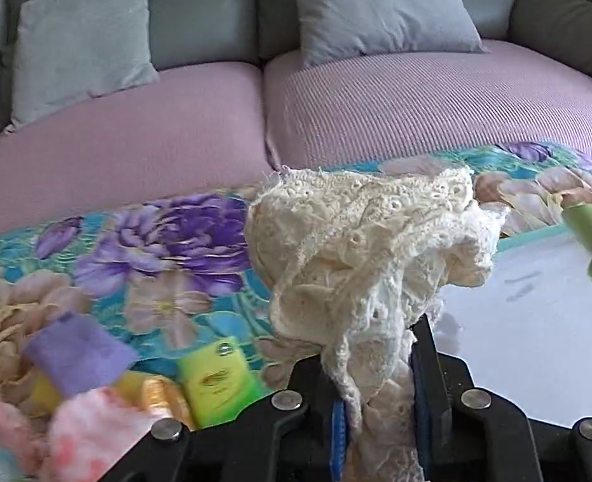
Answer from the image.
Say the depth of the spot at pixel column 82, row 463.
5.7 in.
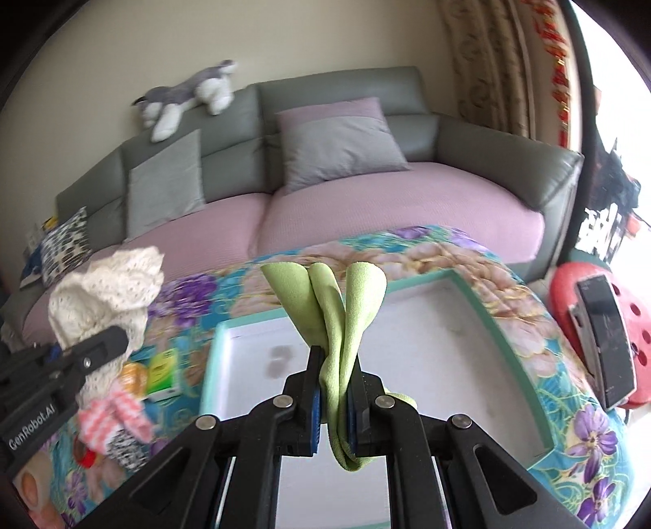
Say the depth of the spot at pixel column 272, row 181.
36.8 in.
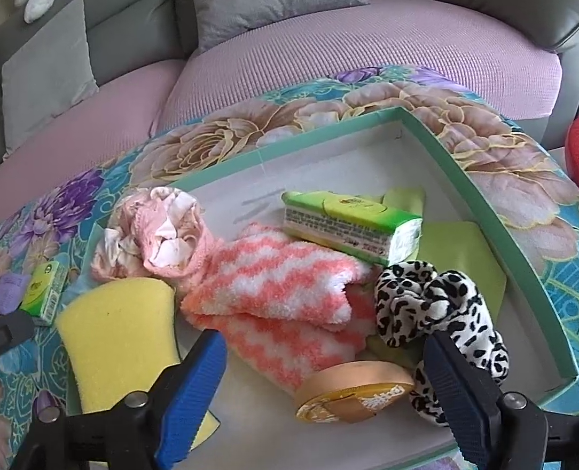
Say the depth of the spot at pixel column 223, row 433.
6.2 in.
